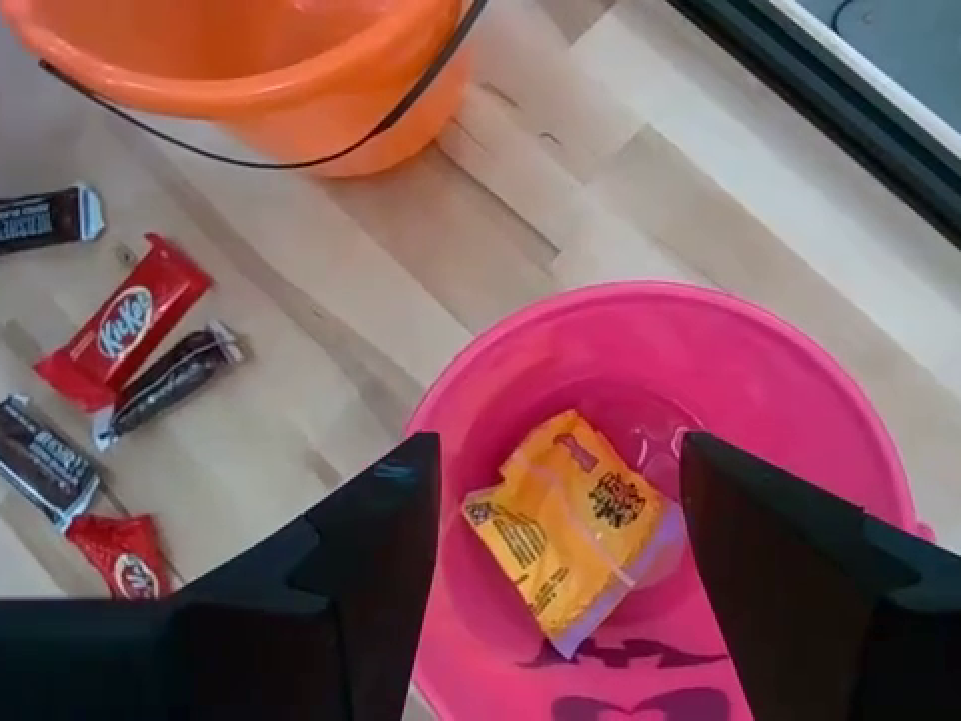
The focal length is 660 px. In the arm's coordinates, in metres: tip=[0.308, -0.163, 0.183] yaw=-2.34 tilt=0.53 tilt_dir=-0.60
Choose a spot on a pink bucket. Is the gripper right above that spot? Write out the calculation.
Pink bucket: at (839, 429)
Spot straight below the gripper: (581, 465)
Gap right in the image ~ 0.075 m
Gap up in the image ~ 0.010 m
Image right, in the arm's axes = (cos(yaw), sin(yaw)) = (cos(-2.34), sin(-2.34)) = (-0.696, -0.718)
Image up, in the arm's axes = (-sin(yaw), cos(yaw)) = (0.718, -0.696)
Move = gap right * image right + gap up * image up = 0.075 * (-0.696, -0.718) + 0.010 * (0.718, -0.696) = (-0.045, -0.061) m
Target = tip + move = (0.308, -0.163) + (-0.045, -0.061) = (0.263, -0.224) m
Distance to move = sqrt((-0.045)**2 + (-0.061)**2) = 0.076 m
Lined up (within 0.02 m)? 0.076 >= 0.02, so no
